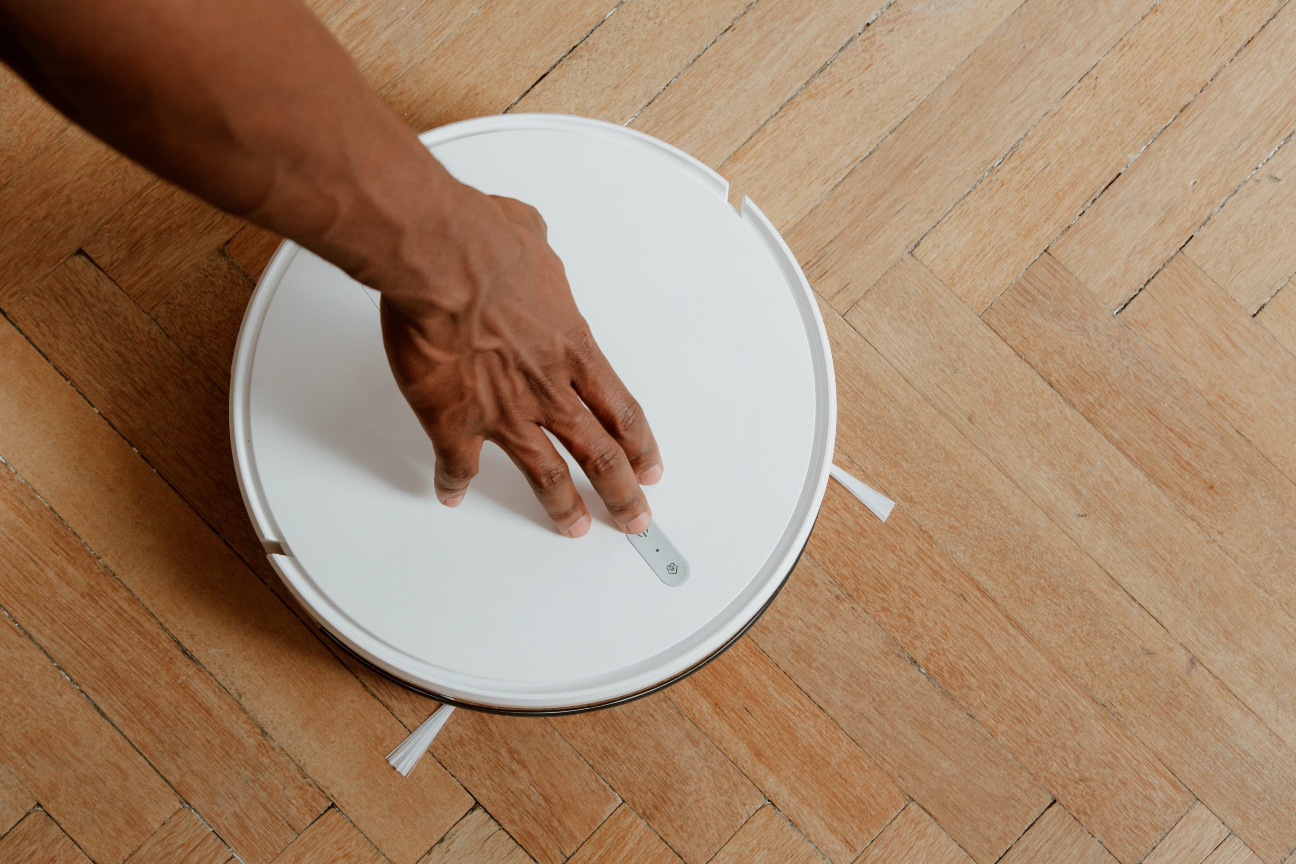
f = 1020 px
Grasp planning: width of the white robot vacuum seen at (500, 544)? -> I'd say 34.7 cm.
